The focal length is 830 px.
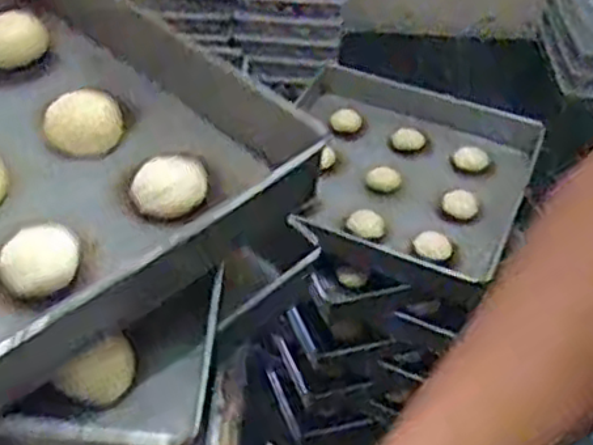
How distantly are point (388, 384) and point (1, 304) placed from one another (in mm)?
1050

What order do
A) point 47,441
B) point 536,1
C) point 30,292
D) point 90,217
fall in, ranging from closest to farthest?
point 47,441, point 30,292, point 90,217, point 536,1

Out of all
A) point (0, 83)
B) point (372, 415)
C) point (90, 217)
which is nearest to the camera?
point (90, 217)

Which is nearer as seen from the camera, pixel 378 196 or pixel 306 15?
pixel 378 196

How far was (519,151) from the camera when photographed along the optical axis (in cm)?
157.0

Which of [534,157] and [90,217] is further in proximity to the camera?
[534,157]

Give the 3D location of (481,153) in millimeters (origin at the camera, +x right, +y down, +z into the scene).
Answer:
(324, -124, 1547)

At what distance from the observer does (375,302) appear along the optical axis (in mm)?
1373

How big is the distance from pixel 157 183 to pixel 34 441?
0.671 feet

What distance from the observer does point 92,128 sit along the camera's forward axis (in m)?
0.67

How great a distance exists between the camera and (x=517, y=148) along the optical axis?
1.57 metres

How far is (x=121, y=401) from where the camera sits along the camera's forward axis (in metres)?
0.58

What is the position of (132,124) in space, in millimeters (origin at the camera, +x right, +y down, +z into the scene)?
(-136, -82, 684)

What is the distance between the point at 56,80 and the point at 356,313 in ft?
2.44

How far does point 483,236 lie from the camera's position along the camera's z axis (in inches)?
56.45

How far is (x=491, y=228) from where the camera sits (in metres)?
1.44

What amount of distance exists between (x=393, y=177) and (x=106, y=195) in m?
0.87

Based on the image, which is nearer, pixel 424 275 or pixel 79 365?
pixel 79 365

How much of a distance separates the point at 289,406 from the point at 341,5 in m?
1.33

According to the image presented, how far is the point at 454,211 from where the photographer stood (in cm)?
146.9

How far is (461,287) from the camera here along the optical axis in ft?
4.64

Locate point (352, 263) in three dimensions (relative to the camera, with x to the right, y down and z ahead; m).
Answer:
(0.087, 0.065, 1.350)

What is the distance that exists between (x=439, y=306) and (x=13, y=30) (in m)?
0.89
